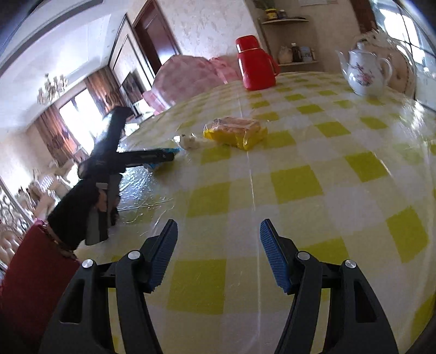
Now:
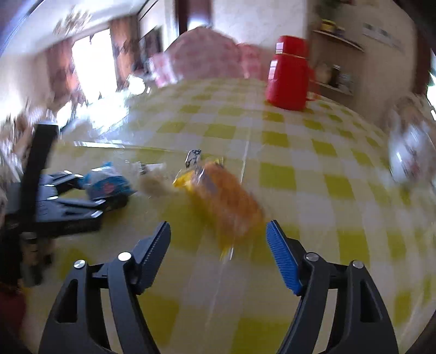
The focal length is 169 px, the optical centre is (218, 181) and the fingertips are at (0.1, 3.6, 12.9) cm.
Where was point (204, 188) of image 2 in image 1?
[221, 124]
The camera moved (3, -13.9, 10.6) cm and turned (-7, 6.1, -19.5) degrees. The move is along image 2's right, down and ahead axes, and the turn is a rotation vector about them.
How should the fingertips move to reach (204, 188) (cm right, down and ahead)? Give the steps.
Match in image 1: (221, 124)
Lens distortion: small
Without the rotation = (221, 124) rotated by (7, -6.1, 19.5) degrees = (226, 102)
Parallax in y = 102 - 188 = -86 px
Pixels from centre = 102 - 181 = -79 px
Depth = (focal length * move down - pixels from centre * move ahead) / parallax = (169 * (-13.9) - (-79) * 10.6) / (-86) = (-2349.1 - (-837.4)) / (-86) = -1511.7 / (-86) = 17.6 cm
Right of the camera = (x - centre x) * depth / focal length = (204 - 218) * 17.6 / 169 = -1.5 cm
Down from the camera = (y - centre y) * depth / focal length = (188 - 181) * 17.6 / 169 = 0.7 cm
From the fingertips = (right, down, depth) - fingertips = (-1.5, 0.7, 17.6) - (0.1, 3.6, 12.9) = (-1.6, -2.9, 4.7) cm
Between the fingers? no
